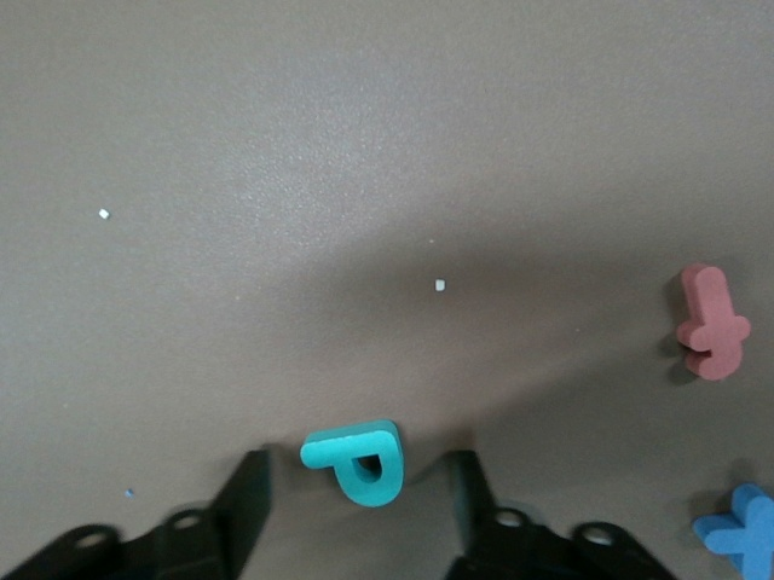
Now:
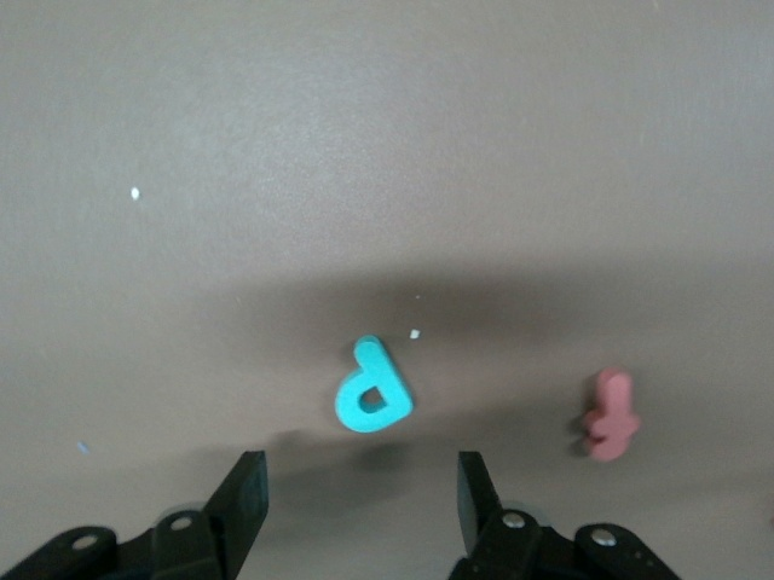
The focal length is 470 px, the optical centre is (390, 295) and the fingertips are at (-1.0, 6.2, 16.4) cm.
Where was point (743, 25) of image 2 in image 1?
out of view
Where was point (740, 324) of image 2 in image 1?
out of view
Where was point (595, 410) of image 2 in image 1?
[688, 319]
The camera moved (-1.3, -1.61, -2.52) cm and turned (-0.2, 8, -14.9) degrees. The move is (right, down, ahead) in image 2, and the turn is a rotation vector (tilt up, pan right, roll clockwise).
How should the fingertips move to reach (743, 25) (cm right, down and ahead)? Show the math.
In image 1: out of view, so can't triangulate
Depth ≈ 15.9 cm
Right of the camera = (x - centre x) × depth / focal length = (743 - 390) × 15.9 / 470 = 11.9 cm
Down from the camera = (y - centre y) × depth / focal length = (25 - 295) × 15.9 / 470 = -9.1 cm
From the fingertips = (right, down, depth) - fingertips = (11.9, -9.1, 15.9) - (-1.0, 6.2, 16.4) = (12.9, -15.3, -0.5) cm
If I closed now, would that point be between the fingertips? no
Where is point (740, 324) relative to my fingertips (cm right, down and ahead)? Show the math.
In image 1: out of view, so can't triangulate
Depth ≈ 17.4 cm
Right of the camera = (x - centre x) × depth / focal length = (740 - 390) × 17.4 / 470 = 13.0 cm
Down from the camera = (y - centre y) × depth / focal length = (324 - 295) × 17.4 / 470 = 1.1 cm
From the fingertips = (right, down, depth) - fingertips = (13.0, 1.1, 17.4) - (-1.0, 6.2, 16.4) = (14.0, -5.1, 1.0) cm
If I closed now, would that point be between the fingertips? no
